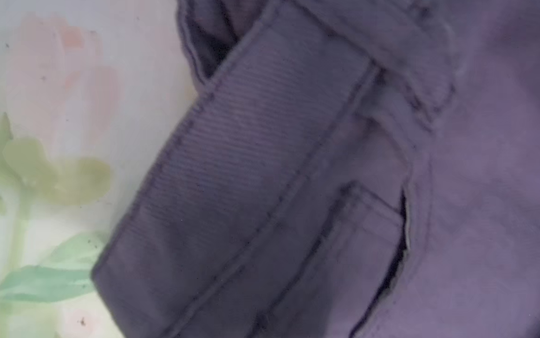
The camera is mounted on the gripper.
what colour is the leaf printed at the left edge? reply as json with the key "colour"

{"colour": "green"}

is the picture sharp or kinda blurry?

a bit blurry

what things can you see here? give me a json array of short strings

["purple-grey garment", "floral-patterned surface"]

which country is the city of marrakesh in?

marrakesh is in morocco.

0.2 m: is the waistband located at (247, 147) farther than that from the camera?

No.

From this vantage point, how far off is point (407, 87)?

0.093 m.

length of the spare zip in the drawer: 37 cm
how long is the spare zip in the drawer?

37 cm

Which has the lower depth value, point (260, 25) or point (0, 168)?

Point (260, 25).

